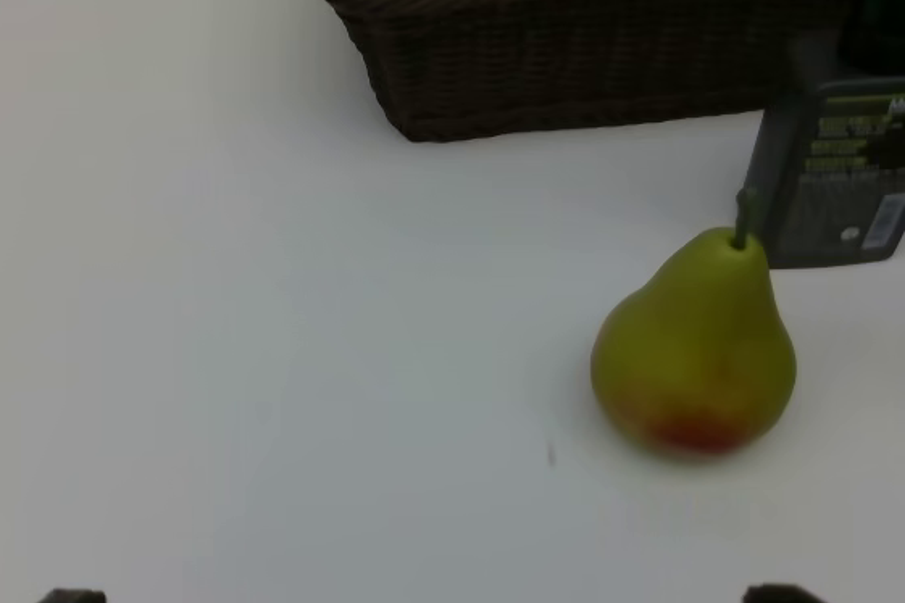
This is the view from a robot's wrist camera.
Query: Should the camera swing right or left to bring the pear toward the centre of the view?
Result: Right
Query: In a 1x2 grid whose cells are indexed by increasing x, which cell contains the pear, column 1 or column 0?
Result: Column 1
